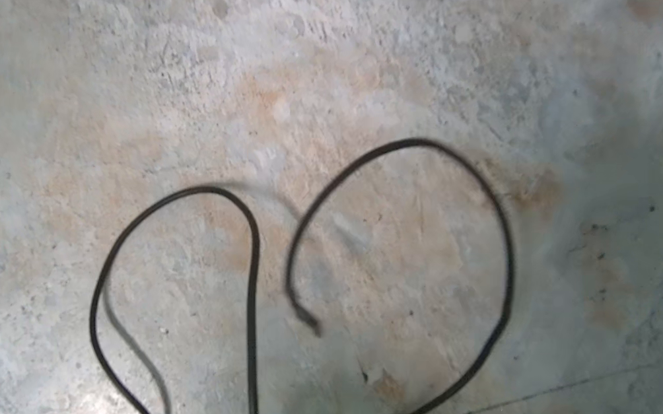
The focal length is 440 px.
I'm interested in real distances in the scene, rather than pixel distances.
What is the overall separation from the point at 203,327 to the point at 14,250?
59mm

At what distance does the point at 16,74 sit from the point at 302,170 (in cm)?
9.0

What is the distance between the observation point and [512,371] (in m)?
0.125

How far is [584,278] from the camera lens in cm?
13.0

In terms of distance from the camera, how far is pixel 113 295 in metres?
0.116

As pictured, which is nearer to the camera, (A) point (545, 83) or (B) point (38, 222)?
(B) point (38, 222)

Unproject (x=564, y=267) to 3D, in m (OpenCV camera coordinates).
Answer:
(0.059, 0.015, 0.130)

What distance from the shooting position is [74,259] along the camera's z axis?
11.6 centimetres

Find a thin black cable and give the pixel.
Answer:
(249,312)

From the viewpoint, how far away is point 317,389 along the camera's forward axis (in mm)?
119

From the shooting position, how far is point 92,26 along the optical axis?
4.90 inches

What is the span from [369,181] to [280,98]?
0.034 meters

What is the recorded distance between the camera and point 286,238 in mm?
123

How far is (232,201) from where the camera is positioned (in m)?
0.122

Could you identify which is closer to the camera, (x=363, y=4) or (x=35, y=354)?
(x=35, y=354)

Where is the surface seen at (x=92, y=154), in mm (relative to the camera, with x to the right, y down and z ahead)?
(-70, -15, 120)
